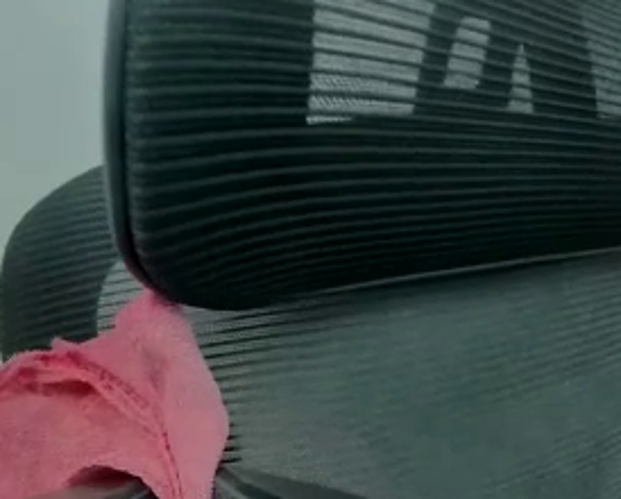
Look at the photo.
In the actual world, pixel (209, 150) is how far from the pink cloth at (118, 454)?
around 8.9 cm
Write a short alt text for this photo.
A crumpled pink cloth against dark ribbed mesh panels, seen up close.
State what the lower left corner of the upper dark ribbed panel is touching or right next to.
The pink cloth
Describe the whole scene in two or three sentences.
A close-up shows dark, ribbed mesh panels with rounded edges, resembling parts of an office chair. A crumpled pink cloth is at the lower left, against the mesh. A plain pale grey-green surface shows at the upper left.
